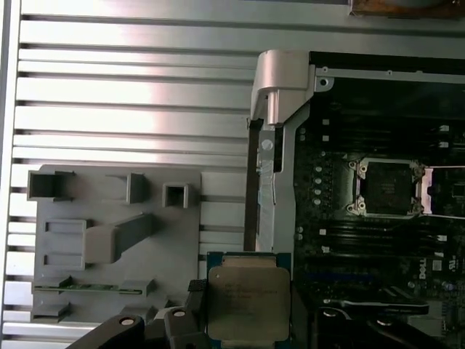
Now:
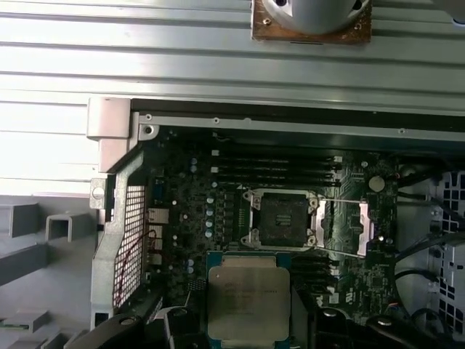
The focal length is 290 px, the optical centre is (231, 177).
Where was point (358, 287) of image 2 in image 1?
[461, 255]
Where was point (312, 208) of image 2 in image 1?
[416, 177]
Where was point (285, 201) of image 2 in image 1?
[389, 170]
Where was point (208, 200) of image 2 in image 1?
[316, 168]
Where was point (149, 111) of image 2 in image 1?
[325, 64]
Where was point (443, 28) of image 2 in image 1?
out of view
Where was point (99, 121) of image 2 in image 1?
[278, 72]
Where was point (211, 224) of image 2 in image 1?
[319, 192]
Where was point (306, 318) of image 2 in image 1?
on the gripper
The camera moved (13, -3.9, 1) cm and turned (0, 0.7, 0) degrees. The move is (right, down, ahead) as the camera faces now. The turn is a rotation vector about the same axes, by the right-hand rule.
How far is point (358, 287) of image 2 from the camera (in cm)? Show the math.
Same point in image 1: (461, 255)
Lens distortion: small
With the camera's turn undone = (461, 255) rotated by (0, -0.7, 0) degrees = (455, 254)
Parallax in x = 455 - 358 = 97 px
Pixels from centre = 455 - 231 = 224 px
Depth = (focal length * move right - pixels from centre * move ahead) / parallax = (290 * 13 - 224 * 1) / 97 = (3770 - 224) / 97 = 3546 / 97 = 36.6 cm
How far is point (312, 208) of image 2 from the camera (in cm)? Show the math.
Same point in image 1: (416, 177)
Lens distortion: small
With the camera's turn undone = (416, 177) rotated by (0, -0.7, 0) degrees = (411, 177)
Parallax in x = 411 - 312 = 99 px
Pixels from centre = 411 - 231 = 180 px
Depth = (focal length * move right - pixels from centre * move ahead) / parallax = (290 * 13 - 180 * 1) / 99 = (3770 - 180) / 99 = 3590 / 99 = 36.3 cm
